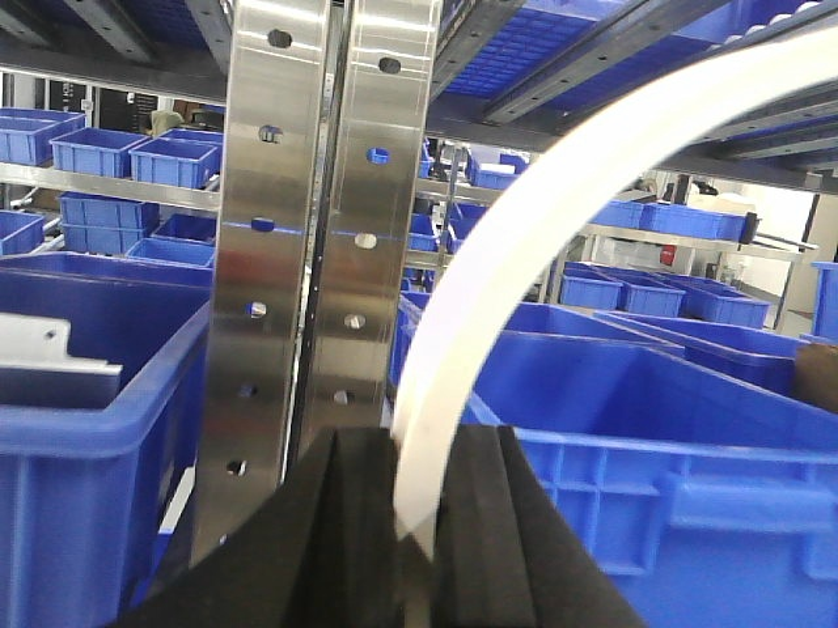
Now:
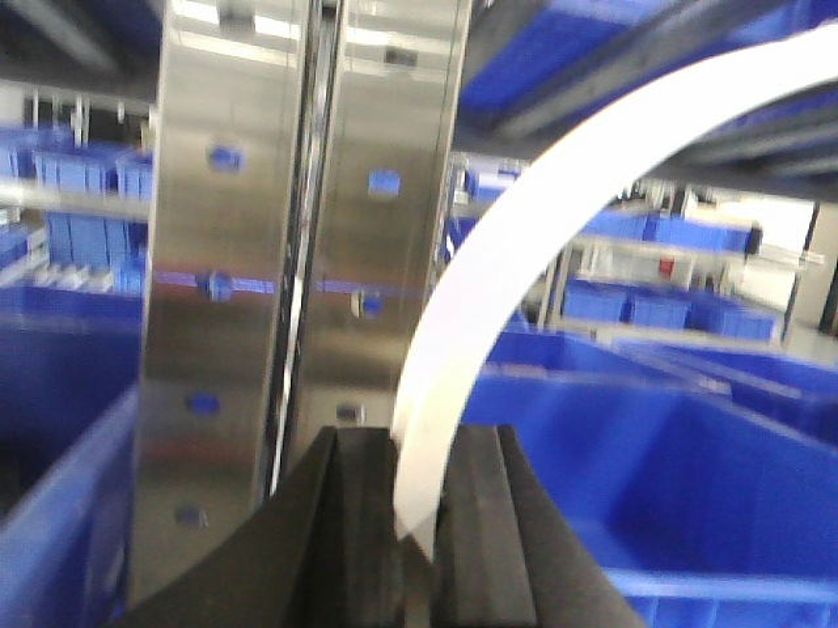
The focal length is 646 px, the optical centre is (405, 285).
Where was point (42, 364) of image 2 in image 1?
[96, 311]
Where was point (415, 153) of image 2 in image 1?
[400, 137]
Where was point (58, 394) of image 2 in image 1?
[109, 337]
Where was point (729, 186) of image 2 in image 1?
[701, 171]
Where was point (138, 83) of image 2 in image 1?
[167, 75]
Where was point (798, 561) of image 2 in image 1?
hidden
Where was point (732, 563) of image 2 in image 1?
hidden
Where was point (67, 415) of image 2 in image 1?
[116, 354]
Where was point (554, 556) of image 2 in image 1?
on the gripper
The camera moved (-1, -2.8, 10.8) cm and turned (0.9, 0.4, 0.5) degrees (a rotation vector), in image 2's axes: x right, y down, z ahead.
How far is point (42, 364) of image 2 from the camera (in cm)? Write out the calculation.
Same point in image 1: (96, 311)
Lens distortion: small
With the camera's turn undone = (96, 311) rotated by (-0.9, -0.4, -0.5) degrees = (90, 324)
Disparity in x = 90 − 42 = 48 px
Pixels from centre = 90 − 405 = -315 px
Depth = (focal length × move right − pixels from centre × move ahead) / disparity = (646 × (-1) − (-315) × 10.8) / 48 = (-646 − (-3402)) / 48 = 2756 / 48 = 57.4 cm
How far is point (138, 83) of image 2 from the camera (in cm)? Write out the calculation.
Same point in image 1: (167, 75)
Lens distortion: small
With the camera's turn undone = (167, 75) rotated by (-0.9, -0.4, -0.5) degrees = (161, 88)
Disparity in x = 161 − 138 = 23 px
Pixels from centre = 161 − 405 = -244 px
Depth = (focal length × move right − pixels from centre × move ahead) / disparity = (646 × (-1) − (-244) × 10.8) / 23 = (-646 − (-2635.2)) / 23 = 1989.2 / 23 = 86.5 cm
